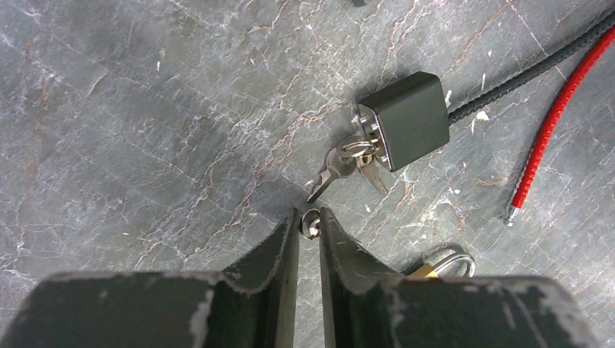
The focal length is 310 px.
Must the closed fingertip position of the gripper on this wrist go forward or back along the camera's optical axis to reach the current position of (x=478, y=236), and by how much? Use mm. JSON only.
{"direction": "forward", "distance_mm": 43}

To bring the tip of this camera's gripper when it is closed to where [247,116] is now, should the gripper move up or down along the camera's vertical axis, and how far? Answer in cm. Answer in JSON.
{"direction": "up", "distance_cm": 4.3}

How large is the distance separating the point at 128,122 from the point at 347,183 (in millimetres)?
97

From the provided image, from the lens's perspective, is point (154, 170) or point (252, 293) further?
point (154, 170)

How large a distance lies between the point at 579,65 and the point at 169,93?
0.658ft

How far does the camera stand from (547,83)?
16.3 centimetres

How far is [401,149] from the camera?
132 millimetres

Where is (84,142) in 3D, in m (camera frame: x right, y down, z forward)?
(-0.086, -0.012, 0.117)

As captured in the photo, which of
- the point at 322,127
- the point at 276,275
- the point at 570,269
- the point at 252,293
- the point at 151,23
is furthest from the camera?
the point at 570,269

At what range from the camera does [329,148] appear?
144 millimetres

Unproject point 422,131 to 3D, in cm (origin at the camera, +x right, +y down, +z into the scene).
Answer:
(4.6, -1.8, 13.1)

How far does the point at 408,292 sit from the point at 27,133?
139 mm

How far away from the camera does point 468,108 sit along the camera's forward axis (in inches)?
5.64

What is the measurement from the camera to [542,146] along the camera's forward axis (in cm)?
17.1

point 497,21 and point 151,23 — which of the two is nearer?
point 151,23

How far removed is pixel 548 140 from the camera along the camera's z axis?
0.178 meters

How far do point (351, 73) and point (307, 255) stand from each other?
0.092 meters

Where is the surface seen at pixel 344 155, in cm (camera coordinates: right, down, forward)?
(1.4, -0.8, 13.6)

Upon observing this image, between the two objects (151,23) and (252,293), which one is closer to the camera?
(252,293)

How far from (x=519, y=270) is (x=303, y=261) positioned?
0.158 m

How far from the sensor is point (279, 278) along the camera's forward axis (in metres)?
0.072

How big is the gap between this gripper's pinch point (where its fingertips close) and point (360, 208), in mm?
29

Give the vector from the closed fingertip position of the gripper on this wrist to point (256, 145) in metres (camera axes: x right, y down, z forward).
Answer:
(-0.022, -0.031, -0.015)

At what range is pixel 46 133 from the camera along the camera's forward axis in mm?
112

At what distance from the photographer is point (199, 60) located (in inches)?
4.59

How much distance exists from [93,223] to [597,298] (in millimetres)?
359

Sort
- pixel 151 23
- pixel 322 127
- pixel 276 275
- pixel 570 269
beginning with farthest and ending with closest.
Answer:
1. pixel 570 269
2. pixel 322 127
3. pixel 151 23
4. pixel 276 275
